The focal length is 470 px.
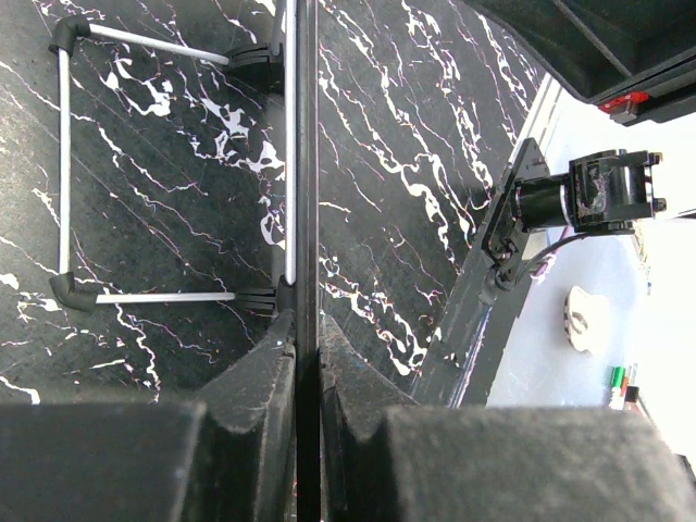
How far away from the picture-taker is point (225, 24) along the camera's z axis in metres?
0.316

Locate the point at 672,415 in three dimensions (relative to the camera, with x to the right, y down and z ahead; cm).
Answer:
(63.3, 30.3, 95.3)

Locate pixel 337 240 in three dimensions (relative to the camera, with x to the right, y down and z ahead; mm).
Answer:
(-9, -16, 380)

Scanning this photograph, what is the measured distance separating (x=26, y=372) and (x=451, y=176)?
1.364 feet

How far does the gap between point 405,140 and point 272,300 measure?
0.716 ft

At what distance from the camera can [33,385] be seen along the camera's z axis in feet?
0.729

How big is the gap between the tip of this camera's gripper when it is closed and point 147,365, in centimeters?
16.0

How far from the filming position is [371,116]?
41.9 cm

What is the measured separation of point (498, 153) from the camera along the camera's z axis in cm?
58.0

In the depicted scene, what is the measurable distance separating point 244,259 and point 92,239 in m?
0.098

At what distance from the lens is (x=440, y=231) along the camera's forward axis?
48.4cm

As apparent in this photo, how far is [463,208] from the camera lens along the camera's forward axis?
516mm

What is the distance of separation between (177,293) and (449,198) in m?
0.314

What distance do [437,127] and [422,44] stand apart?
0.085m

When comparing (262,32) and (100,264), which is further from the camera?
(262,32)

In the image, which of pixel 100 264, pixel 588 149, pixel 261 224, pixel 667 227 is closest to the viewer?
pixel 100 264

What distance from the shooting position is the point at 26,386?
22.0cm

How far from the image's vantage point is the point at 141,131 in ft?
0.887

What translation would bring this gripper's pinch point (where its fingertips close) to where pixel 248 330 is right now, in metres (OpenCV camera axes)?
(-0.054, 0.028, 0.166)

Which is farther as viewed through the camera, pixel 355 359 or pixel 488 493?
pixel 355 359

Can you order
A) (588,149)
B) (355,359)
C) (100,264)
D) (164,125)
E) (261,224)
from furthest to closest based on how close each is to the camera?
(588,149) → (261,224) → (164,125) → (100,264) → (355,359)

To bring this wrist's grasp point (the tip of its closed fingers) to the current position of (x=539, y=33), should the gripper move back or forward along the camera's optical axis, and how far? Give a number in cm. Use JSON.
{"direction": "forward", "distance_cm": 5.4}

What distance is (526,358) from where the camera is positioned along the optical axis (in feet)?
1.975

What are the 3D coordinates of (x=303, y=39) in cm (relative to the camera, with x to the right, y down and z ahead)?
(-1.1, -5.6, 11.8)

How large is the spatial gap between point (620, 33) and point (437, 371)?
1.115 ft

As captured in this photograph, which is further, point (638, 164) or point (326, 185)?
point (638, 164)

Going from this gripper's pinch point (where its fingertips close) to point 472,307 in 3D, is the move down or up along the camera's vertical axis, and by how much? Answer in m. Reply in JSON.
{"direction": "down", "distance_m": 0.031}
